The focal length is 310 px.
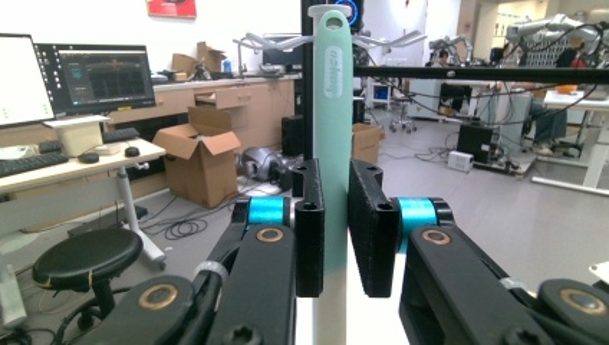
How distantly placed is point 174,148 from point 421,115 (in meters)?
4.12

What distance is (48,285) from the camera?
0.91 m

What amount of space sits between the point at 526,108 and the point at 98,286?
11.672ft

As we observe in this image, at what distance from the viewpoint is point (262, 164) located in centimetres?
256.7

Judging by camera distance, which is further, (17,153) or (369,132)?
(369,132)

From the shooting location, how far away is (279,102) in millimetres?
3235

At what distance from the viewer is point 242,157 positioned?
2659 mm

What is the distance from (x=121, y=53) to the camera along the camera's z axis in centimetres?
155.7

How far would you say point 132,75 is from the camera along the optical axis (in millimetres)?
1612

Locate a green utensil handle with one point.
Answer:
(332,108)

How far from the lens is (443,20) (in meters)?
4.32

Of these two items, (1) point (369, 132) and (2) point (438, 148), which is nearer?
(1) point (369, 132)

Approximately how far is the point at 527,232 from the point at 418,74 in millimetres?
1463

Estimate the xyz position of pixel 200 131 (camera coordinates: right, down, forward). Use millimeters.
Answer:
(-825, -325, 2463)

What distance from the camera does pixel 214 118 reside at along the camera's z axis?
94.65 inches

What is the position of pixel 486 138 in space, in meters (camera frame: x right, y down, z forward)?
(1.678, -0.314, 2.867)

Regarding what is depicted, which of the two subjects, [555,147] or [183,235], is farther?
[555,147]

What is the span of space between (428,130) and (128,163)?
13.846 ft
